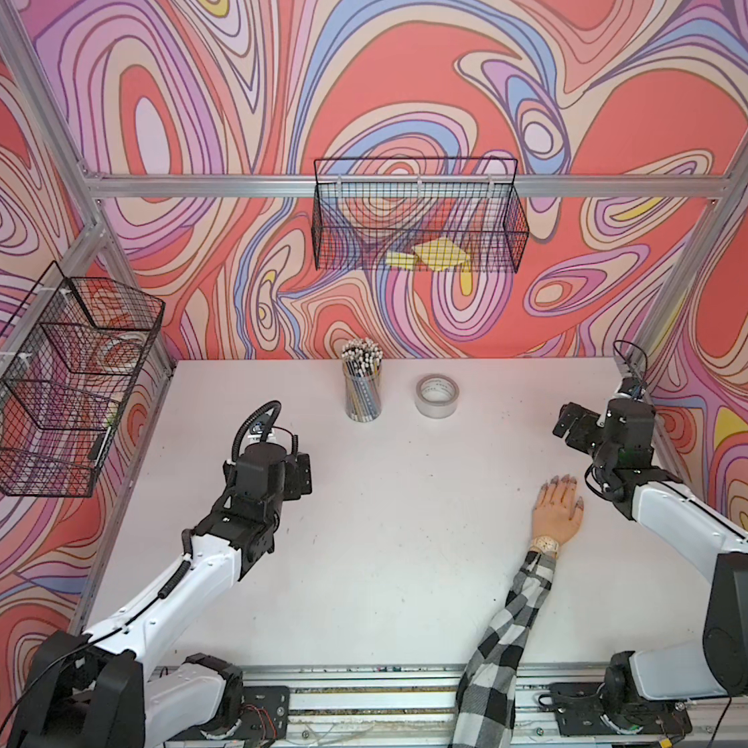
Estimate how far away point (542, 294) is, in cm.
113.2
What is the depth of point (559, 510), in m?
0.93
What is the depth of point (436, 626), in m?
0.84
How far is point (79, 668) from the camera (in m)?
0.45
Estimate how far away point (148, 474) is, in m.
1.03
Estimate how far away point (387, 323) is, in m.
1.19
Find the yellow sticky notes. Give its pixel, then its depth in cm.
(436, 254), 93.2 cm
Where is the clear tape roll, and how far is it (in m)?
(435, 395), 1.151 m
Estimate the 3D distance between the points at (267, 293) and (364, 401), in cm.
33.5
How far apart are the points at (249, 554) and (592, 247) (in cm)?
91.6
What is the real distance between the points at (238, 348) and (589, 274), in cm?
84.6
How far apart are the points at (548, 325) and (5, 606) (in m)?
1.19
